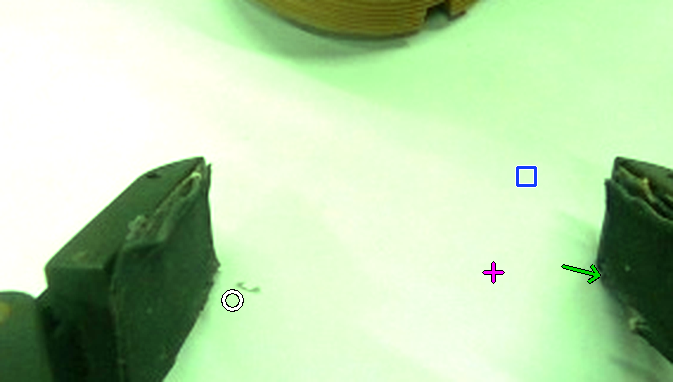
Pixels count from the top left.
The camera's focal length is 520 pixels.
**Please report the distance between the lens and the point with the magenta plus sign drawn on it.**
About 104 mm.

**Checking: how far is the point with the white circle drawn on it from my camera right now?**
About 104 mm.

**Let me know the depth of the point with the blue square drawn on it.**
About 114 mm.

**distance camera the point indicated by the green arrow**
About 102 mm.

